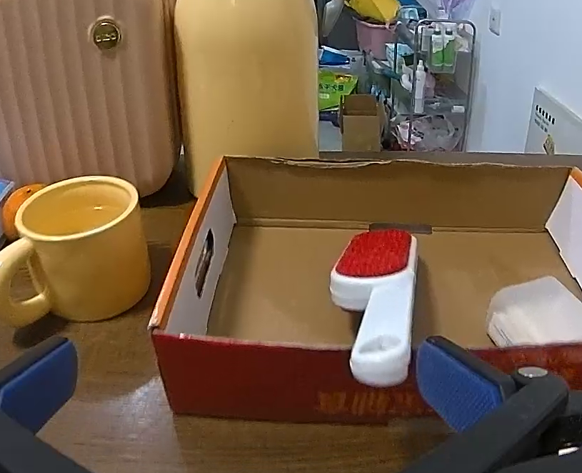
<question>For this image, determine the depth of the spot at pixel x=382, y=464. I need it in metres. Tell me briefly.</question>
<answer>0.278 meters from the camera.</answer>
<question>For this image, determine the depth of the spot at pixel x=205, y=56. I need it in metres. Tell me briefly.</question>
<answer>0.450 meters from the camera.</answer>
<question>For this image, determine the depth of the spot at pixel x=368, y=3. I need it in metres. Tell me briefly.</question>
<answer>2.456 meters from the camera.</answer>
<question>For this image, determine the depth of the spot at pixel x=521, y=418. I need it in metres. Tell me briefly.</question>
<answer>0.081 meters from the camera.</answer>
<question>For this image, determine the depth of the spot at pixel x=400, y=340. I need it in metres. Tell me briefly.</question>
<answer>0.229 meters from the camera.</answer>
